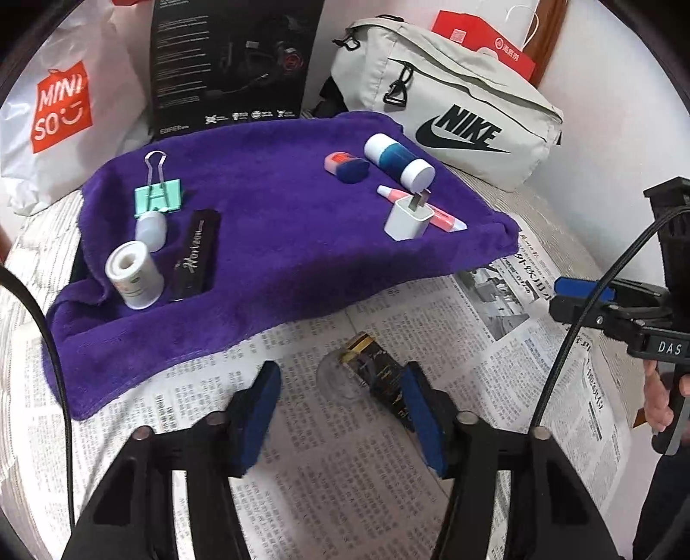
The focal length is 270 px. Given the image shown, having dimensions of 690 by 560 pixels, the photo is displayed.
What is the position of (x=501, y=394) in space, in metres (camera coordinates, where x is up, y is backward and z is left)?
(-0.064, -0.147, -0.108)

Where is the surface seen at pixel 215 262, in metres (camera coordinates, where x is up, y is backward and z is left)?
(0.023, -0.156, 0.080)

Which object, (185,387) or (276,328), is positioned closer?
(185,387)

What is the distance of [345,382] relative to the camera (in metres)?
0.137

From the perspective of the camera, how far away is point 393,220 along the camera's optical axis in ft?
0.628

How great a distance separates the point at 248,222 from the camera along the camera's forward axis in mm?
181

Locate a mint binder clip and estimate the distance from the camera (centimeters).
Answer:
(158, 194), 16.3 centimeters

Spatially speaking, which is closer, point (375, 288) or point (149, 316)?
point (149, 316)

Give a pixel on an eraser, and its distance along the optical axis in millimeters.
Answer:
[347, 166], 221 millimeters

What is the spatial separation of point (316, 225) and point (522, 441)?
0.183 metres

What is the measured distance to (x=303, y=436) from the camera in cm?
11.7

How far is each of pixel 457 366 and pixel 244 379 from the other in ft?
0.421

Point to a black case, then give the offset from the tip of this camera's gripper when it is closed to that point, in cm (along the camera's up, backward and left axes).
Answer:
(194, 254), offset (6.2, -1.2, 8.9)

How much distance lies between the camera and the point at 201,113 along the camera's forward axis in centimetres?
24.5

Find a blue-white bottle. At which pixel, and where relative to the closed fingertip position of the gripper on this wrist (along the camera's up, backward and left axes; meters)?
(399,160), offset (0.173, -0.101, -0.058)

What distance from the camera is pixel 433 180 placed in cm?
24.7

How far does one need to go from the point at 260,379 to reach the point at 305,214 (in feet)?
0.456

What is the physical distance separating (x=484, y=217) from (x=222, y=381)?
242 mm

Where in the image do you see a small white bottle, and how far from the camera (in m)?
[151,231], 0.140 m

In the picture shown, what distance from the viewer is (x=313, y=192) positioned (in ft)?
0.708

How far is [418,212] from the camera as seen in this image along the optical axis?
18.3 cm

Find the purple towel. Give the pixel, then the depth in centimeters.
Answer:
(268,241), 17.5 centimeters

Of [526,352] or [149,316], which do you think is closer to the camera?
[149,316]
